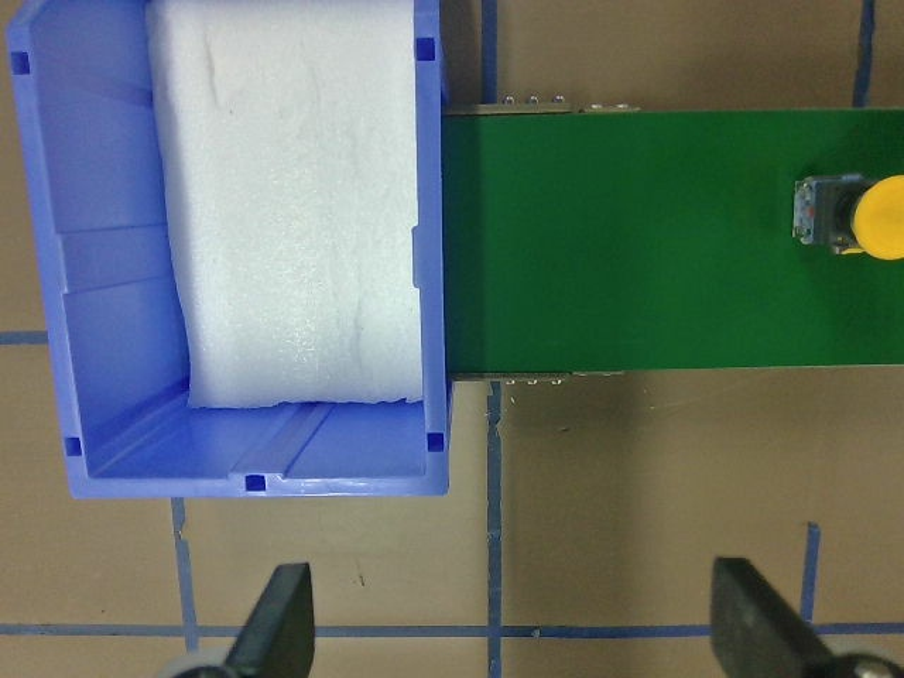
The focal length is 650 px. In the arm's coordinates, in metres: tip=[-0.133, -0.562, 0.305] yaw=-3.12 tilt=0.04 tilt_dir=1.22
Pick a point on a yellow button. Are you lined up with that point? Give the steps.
Yellow button: pixel (865, 219)
Spot straight below the gripper: (485, 376)
Offset right in the image: about 0.181 m
Offset up in the image: about 0.086 m
Image right, in the arm's axes = (cos(yaw), sin(yaw)) = (cos(-3.12), sin(-3.12)) = (-1.000, -0.022)
Image up, in the arm's axes = (-sin(yaw), cos(yaw)) = (0.022, -1.000)
Move = offset right * image right + offset up * image up = 0.181 * (-1.000, -0.022) + 0.086 * (0.022, -1.000) = (-0.179, -0.090) m
Goal = tip + move = (-0.133, -0.562) + (-0.179, -0.090) = (-0.312, -0.652) m
Length of the move = sqrt((-0.179)^2 + (-0.090)^2) = 0.200 m
Lined up (within 0.02 m)? 0.200 >= 0.02, so no
